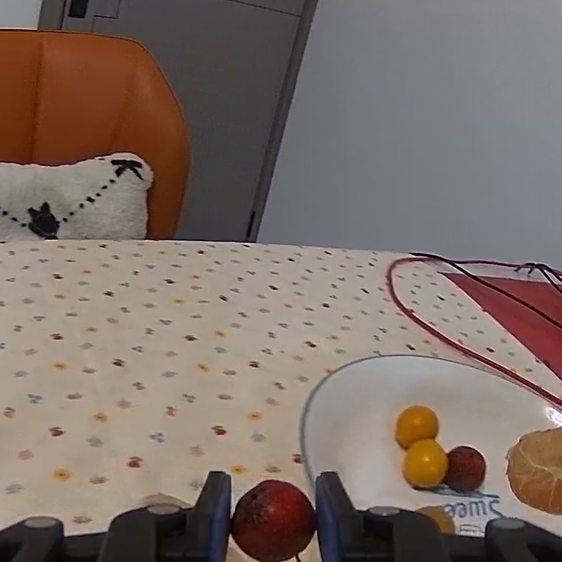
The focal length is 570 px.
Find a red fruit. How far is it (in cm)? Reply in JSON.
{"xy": [273, 517], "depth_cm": 13.0}
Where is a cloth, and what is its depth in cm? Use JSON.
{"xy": [95, 198], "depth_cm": 74.8}
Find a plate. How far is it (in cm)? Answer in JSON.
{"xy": [353, 408], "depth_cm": 30.8}
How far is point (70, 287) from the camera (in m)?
0.396
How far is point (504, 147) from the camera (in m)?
1.076
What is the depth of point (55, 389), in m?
0.299
